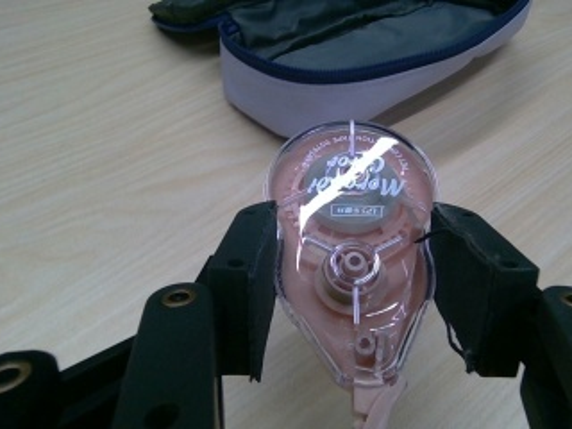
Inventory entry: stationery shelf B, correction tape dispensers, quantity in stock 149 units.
Tell me how far it is between the spot at pixel (138,236) and the table at (77,134). Reply in plain English. Answer: They're about 9.1cm apart.
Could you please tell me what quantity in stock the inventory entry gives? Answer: The entry gives a quantity in stock of 149 units.
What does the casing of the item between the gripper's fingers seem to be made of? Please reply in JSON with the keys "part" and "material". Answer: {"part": "casing", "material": "clear plastic"}
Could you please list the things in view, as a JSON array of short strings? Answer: ["correction tape dispenser", "zippered pouch", "wooden-looking table", "black gripper fingers"]
What's the range from the camera to the spot at pixel (72,204)? Reply in plain English. Answer: It's 20.0cm away.
Is it the spot at pixel (138,236) or the spot at pixel (242,154) that's closer to the camera? Reply in plain English. Answer: The spot at pixel (138,236) is in front.
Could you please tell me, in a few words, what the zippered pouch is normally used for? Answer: Holding pens and small items
